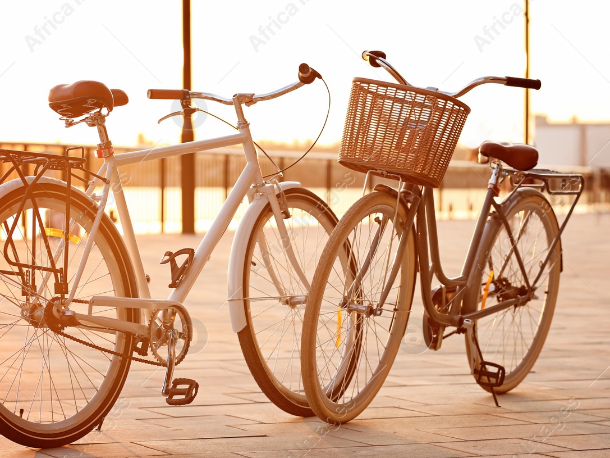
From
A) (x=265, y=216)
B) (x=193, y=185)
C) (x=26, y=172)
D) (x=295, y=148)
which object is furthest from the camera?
(x=295, y=148)

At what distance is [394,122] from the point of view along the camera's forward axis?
3.71 meters

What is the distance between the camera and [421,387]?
4540 millimetres

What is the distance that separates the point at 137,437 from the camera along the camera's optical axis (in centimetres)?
351

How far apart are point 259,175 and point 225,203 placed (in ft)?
0.67

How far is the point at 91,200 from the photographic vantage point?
11.2 feet

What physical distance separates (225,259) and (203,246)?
7601mm

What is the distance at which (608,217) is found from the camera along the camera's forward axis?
2513 centimetres

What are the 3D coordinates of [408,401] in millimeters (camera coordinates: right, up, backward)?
(398, -660, -4219)

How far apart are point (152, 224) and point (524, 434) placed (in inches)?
493

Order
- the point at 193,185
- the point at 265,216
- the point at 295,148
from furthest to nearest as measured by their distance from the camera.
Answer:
the point at 295,148
the point at 193,185
the point at 265,216

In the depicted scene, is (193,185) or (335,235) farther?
(193,185)

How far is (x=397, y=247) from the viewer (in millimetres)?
3958

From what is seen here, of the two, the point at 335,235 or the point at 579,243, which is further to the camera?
the point at 579,243

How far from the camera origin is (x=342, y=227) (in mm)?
3651

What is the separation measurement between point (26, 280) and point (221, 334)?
2.95m

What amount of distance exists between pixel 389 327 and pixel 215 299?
3874 millimetres

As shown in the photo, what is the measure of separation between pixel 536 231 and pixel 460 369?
76 centimetres

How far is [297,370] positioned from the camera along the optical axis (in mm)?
4385

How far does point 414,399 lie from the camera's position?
14.0 feet

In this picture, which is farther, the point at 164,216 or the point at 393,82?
the point at 164,216

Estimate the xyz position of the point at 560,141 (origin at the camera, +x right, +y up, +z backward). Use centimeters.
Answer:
(1053, 361, -4536)

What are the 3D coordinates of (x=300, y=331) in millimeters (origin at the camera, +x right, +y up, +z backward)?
(-18, -406, -4377)
